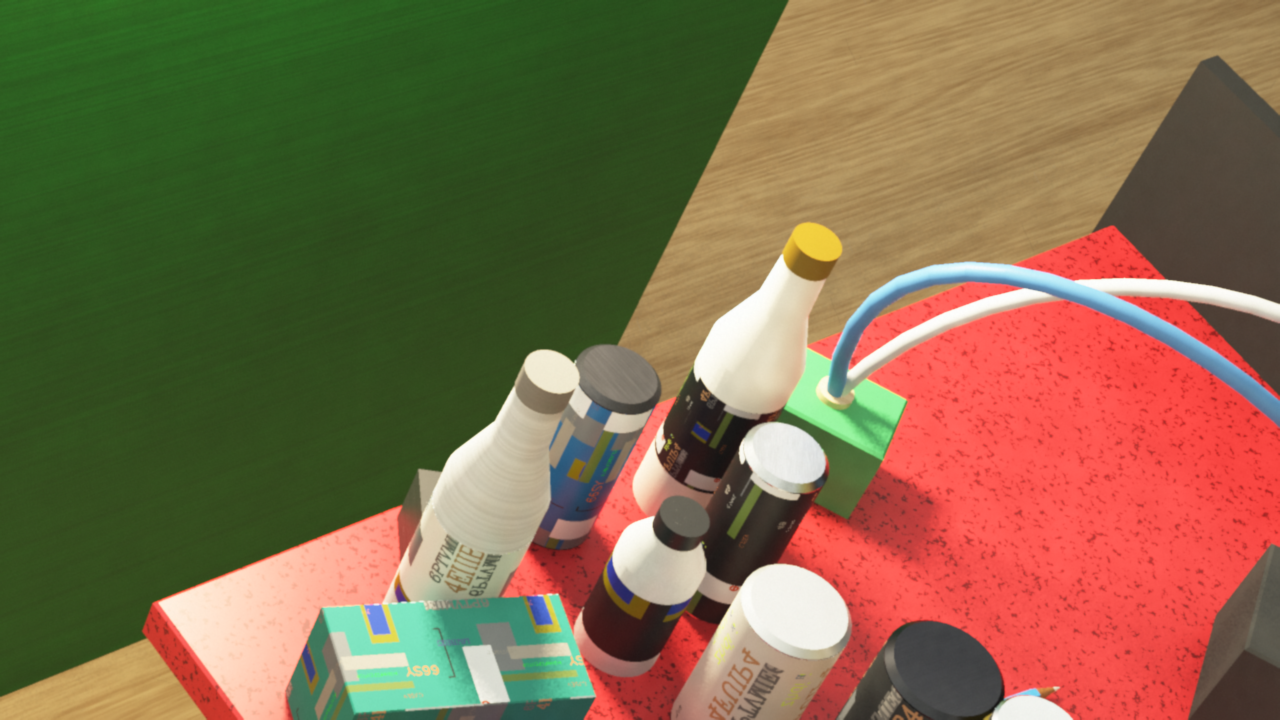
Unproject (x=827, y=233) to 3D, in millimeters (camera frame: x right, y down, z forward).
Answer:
(107, -72, 1693)

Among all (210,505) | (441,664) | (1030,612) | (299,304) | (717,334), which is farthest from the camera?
(210,505)

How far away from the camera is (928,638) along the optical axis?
167.5 cm

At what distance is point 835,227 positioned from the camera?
319.5 cm

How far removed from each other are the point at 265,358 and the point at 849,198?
110.0cm

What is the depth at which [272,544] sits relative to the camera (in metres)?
2.530

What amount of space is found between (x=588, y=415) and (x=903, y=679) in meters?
0.233

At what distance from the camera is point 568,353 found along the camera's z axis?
103.29 inches

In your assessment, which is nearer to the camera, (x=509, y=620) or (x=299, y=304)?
(x=509, y=620)

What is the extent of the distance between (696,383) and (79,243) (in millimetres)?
490

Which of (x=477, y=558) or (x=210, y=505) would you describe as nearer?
(x=477, y=558)

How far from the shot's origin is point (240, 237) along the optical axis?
2.128m

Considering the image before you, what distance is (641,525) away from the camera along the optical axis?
5.513 ft

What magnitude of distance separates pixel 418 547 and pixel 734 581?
0.705ft

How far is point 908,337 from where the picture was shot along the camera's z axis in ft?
5.941

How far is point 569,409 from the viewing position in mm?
1701

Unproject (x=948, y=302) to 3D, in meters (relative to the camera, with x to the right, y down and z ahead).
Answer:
(0.214, -0.040, 2.058)
